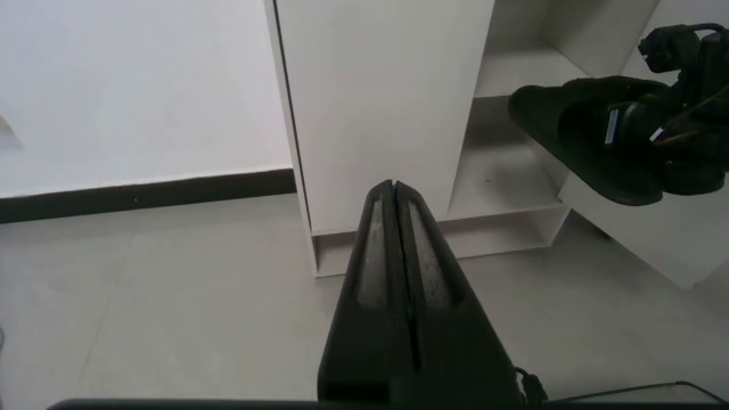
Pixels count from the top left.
1. What distance separates the point at (x=132, y=139) from the camera? [centimeters] Tell me briefly.
57.1 centimeters.
2. distance camera the black slippers at (x=599, y=125)
[centimeters] Tell me briefly.
That's 29.3 centimeters.
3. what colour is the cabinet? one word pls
White
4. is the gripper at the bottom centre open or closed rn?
It's closed, with the fingertips together.
5. Nearer to camera: the point at (x=57, y=144), or the point at (x=443, y=48)? Tell me briefly.
The point at (x=443, y=48) is nearer.
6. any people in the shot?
No, nobody visible.
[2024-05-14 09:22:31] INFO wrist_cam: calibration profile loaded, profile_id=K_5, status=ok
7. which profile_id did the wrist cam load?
K_5
